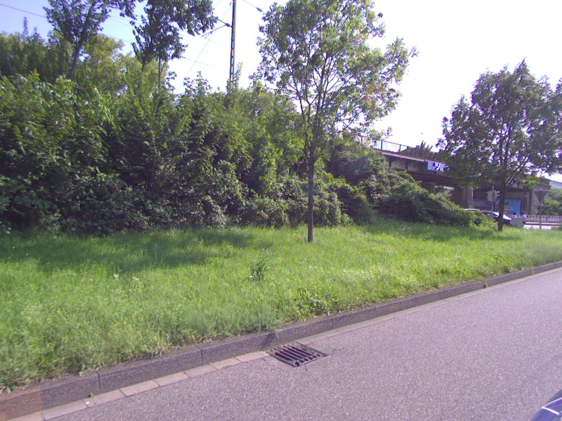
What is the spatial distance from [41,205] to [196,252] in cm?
366

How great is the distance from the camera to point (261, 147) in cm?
1587

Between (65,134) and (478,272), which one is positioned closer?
(478,272)

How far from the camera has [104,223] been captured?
9061 millimetres

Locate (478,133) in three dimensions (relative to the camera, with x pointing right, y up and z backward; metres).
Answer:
(9.72, 3.68, -20.82)

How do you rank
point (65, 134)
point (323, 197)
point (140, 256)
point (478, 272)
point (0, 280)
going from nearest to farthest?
point (0, 280) < point (140, 256) < point (478, 272) < point (65, 134) < point (323, 197)

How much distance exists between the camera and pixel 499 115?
21.4m

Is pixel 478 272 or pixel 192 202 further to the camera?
pixel 192 202

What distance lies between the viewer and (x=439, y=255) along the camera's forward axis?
1076 centimetres

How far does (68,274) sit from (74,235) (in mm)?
3216

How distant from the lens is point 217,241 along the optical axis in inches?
392

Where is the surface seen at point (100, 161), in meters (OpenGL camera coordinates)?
(-5.10, 1.33, -10.67)

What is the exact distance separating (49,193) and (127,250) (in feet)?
8.80

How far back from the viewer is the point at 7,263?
5.93m

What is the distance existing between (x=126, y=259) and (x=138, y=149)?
5.41 m

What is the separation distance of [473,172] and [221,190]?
14.7m

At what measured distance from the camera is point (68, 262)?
6.11m

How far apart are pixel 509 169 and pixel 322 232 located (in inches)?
526

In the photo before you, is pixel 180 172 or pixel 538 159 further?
pixel 538 159

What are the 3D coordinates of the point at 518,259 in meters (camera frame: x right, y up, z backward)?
(5.96, -1.19, -10.68)

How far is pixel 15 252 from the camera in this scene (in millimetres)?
6436

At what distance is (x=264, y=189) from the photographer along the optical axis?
15.0 m

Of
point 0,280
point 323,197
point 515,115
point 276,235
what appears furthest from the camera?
point 515,115
